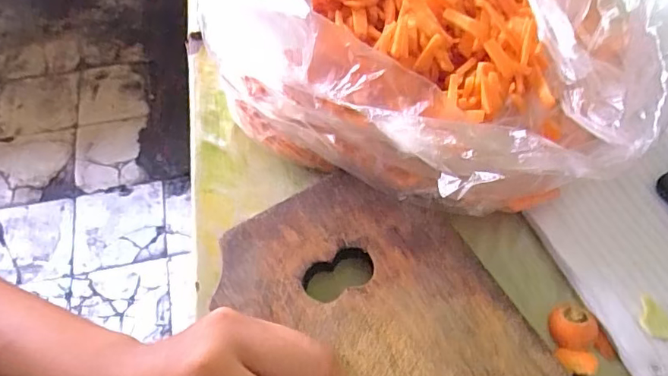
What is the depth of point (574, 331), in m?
0.27
